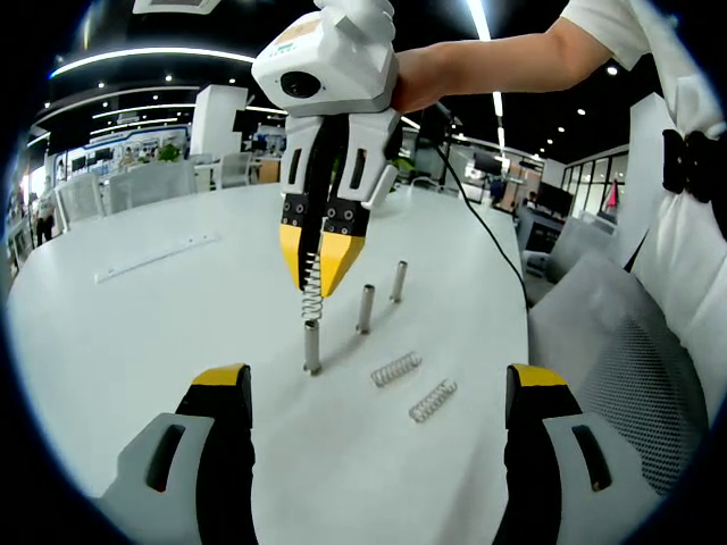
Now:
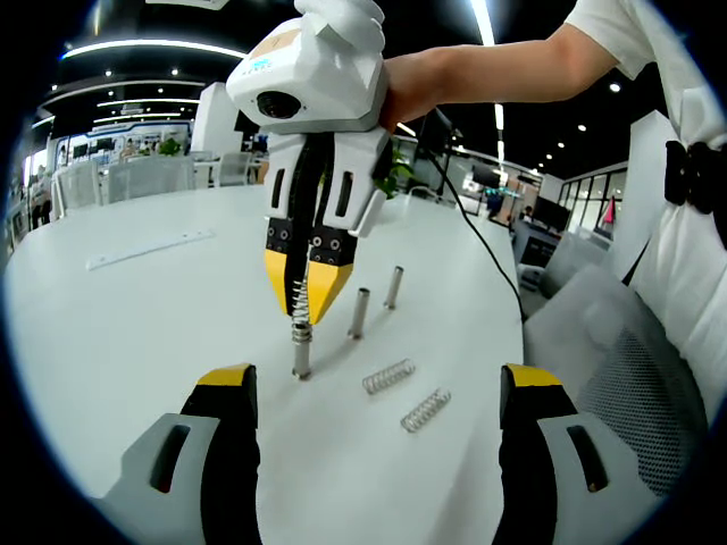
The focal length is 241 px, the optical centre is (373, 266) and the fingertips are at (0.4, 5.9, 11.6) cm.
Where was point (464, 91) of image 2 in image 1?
[465, 82]
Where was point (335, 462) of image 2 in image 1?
[346, 453]
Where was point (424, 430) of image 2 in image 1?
[432, 420]
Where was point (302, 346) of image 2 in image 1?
[312, 338]
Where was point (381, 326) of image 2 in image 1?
[387, 320]
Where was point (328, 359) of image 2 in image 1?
[337, 355]
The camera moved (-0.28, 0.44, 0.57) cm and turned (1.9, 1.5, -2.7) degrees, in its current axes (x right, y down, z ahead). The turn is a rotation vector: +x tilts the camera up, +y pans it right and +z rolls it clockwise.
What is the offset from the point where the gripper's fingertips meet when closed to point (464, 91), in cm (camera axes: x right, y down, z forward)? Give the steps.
Match in image 1: (465, 82)
Lens distortion: too large to triangulate
Depth by eye ≈ 13.9 cm
Right of the camera ≈ 6.9 cm
Down from the camera ≈ -13.4 cm
Offset = (right, down, depth) - fingertips = (6.9, -13.4, 13.9) - (0.4, 5.9, 11.6) = (6.5, -19.3, 2.3) cm
Between the fingers? no
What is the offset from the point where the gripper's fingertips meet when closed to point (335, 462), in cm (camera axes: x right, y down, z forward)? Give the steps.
Match in image 1: (346, 453)
Lens distortion: too large to triangulate
Depth by eye ≈ 12.1 cm
Right of the camera ≈ -2.6 cm
Down from the camera ≈ 13.3 cm
Offset = (right, down, depth) - fingertips = (-2.6, 13.3, 12.1) - (0.4, 5.9, 11.6) = (-3.0, 7.4, 0.5) cm
Between the fingers? no
